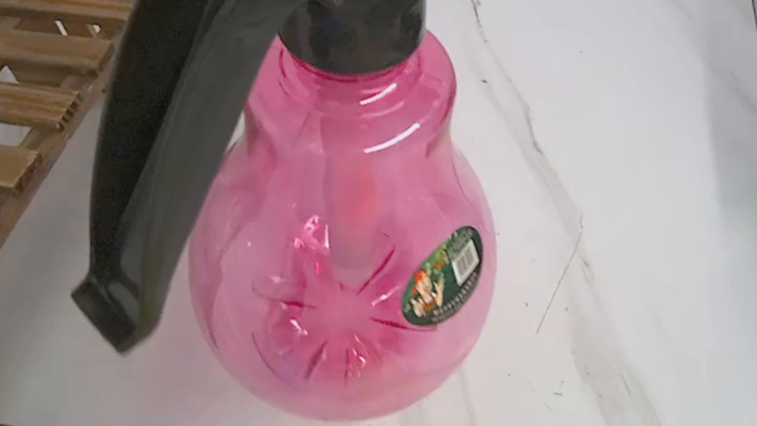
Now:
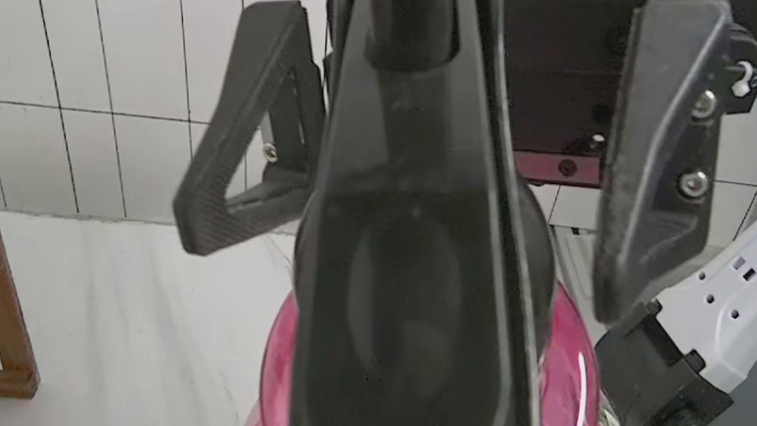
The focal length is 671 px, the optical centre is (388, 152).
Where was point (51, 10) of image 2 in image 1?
out of view
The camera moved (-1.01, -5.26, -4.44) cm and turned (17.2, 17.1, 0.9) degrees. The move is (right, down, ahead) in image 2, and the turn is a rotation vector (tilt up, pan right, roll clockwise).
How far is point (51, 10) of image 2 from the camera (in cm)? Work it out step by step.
In image 1: out of view, so can't triangulate
Depth ≈ 62.2 cm
